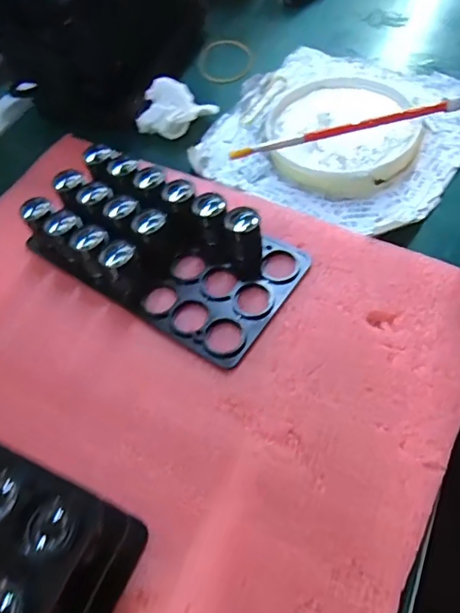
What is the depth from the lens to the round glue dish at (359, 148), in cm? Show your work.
Edge pixels: (264, 132), (425, 132)
Real size across the line of sight ≈ 13.2 cm
Size in the image = 425 − 264 = 161 px
Focal length ≈ 470 px
Depth = focal length × real size ÷ size in the image = 470 × 13.2 ÷ 161 = 38.5 cm
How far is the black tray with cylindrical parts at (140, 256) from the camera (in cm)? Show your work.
Edge pixels: (54, 177), (275, 316)
Real size across the line of sight ≈ 17.8 cm
Size in the image = √((275 − 54)² + (316 − 177)²) = 261 px
Depth = focal length × real size ÷ size in the image = 470 × 17.8 ÷ 261 = 32.1 cm
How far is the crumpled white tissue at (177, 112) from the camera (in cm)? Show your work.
Edge pixels: (159, 77), (215, 114)
Real size across the line of sight ≈ 5.9 cm
Size in the image = √((215 − 159)² + (114 − 77)²) = 67 px
Depth = focal length × real size ÷ size in the image = 470 × 5.9 ÷ 67 = 41.4 cm
